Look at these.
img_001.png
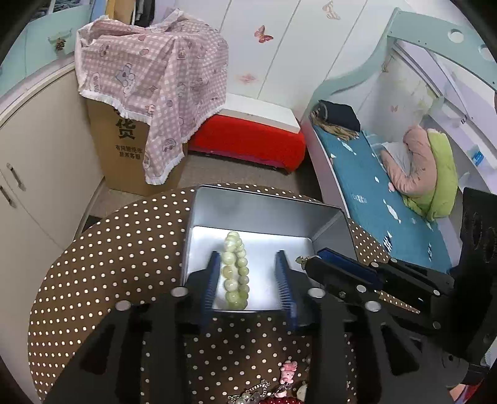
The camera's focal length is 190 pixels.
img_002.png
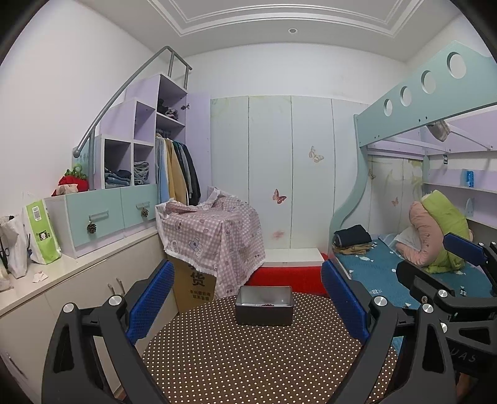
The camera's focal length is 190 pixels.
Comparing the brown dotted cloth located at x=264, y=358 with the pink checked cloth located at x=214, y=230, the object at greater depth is the pink checked cloth.
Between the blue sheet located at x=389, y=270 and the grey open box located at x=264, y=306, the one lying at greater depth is the blue sheet.
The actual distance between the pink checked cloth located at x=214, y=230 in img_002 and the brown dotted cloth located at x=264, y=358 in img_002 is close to eighty-one centimetres.
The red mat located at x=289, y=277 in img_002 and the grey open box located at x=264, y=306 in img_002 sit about one hundred sixteen centimetres from each other.
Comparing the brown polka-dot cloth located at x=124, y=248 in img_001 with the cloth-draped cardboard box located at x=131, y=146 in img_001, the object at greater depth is the cloth-draped cardboard box.
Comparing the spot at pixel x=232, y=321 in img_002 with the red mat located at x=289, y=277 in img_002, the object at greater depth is the red mat located at x=289, y=277 in img_002.
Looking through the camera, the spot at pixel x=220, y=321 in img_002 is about forty-five centimetres away.
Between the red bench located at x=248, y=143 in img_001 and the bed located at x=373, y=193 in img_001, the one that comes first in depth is the bed.
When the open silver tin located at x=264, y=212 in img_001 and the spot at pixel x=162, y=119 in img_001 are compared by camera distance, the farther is the spot at pixel x=162, y=119 in img_001.
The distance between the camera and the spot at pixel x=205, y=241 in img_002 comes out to one hundred eight centimetres.
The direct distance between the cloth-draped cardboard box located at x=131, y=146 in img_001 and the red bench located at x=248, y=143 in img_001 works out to seventy-three centimetres.
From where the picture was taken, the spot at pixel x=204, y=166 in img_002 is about one hundred seventy-five centimetres away.
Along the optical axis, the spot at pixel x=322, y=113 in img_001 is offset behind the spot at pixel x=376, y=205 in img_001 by twenty-six centimetres.
